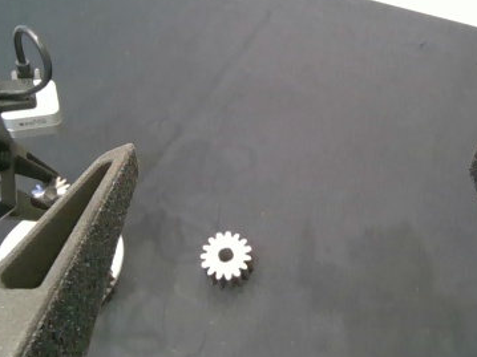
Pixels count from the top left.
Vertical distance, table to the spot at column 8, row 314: 14in
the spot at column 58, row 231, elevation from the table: 14in
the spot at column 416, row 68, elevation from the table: 0in
